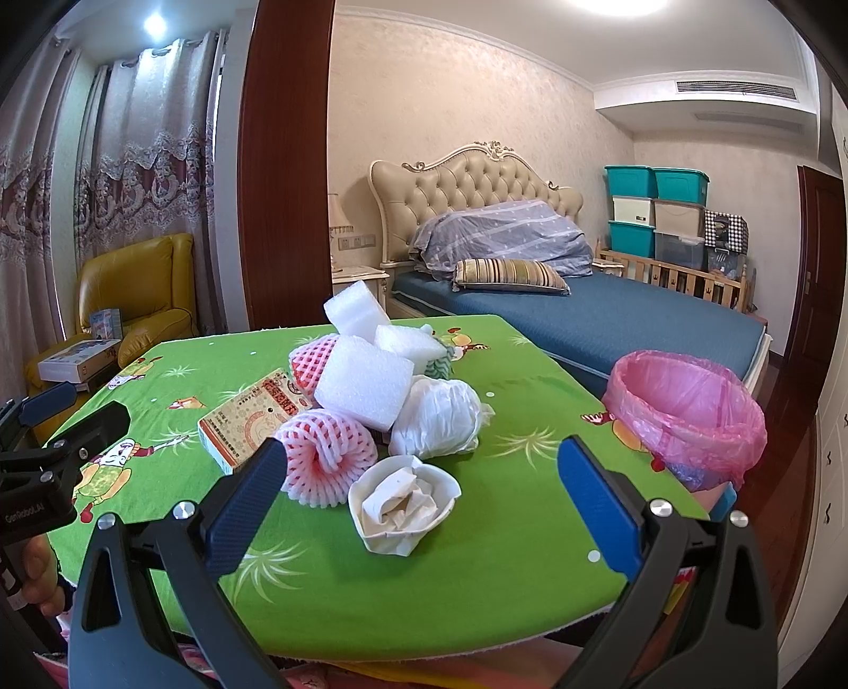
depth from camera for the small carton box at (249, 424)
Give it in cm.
Depth: 24.0 centimeters.

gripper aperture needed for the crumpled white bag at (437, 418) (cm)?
Approximately 6.3 centimeters.

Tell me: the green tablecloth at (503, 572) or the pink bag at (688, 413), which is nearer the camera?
That's the green tablecloth.

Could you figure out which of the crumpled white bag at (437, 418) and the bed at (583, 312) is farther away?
The bed is further.

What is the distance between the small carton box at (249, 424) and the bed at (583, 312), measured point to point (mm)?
Straight line: 1232 millimeters.

